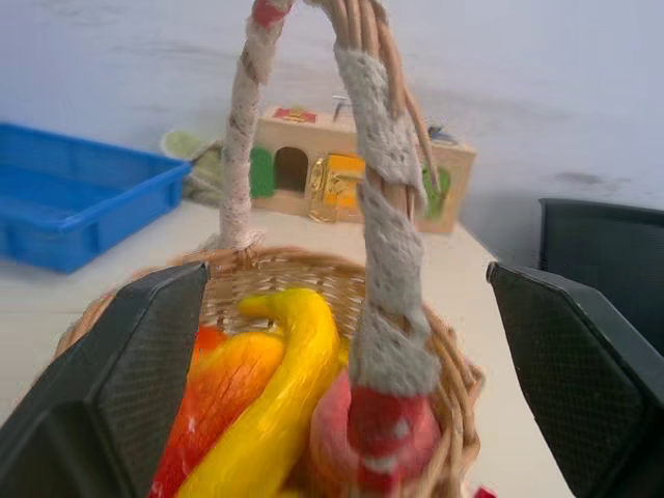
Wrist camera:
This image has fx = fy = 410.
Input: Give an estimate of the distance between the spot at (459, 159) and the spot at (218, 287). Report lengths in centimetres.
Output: 44.2 cm
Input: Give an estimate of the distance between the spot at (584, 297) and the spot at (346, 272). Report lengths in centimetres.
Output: 22.2 cm
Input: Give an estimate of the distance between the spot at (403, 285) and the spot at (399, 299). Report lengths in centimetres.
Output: 0.3 cm
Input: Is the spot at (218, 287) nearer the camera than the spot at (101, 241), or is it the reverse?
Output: the spot at (218, 287)
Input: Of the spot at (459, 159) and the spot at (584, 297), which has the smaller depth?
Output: the spot at (584, 297)
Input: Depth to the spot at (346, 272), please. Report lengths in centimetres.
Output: 29.1 cm
